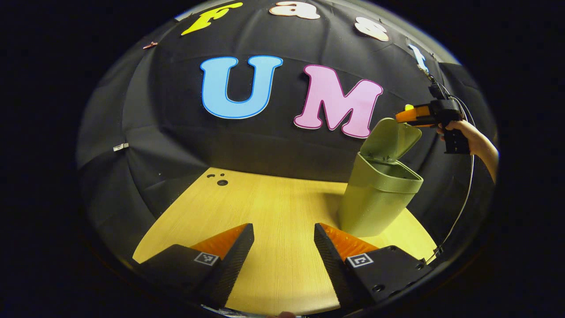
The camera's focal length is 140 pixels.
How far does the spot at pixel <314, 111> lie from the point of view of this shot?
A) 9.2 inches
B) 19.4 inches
B
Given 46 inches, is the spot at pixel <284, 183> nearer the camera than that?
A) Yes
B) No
A
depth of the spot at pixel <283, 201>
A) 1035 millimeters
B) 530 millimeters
B
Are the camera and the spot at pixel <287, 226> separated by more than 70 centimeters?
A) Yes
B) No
B
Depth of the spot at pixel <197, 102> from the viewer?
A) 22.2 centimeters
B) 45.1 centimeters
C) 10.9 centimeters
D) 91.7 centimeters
B
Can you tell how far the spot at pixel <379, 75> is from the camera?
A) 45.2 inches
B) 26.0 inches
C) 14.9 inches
C
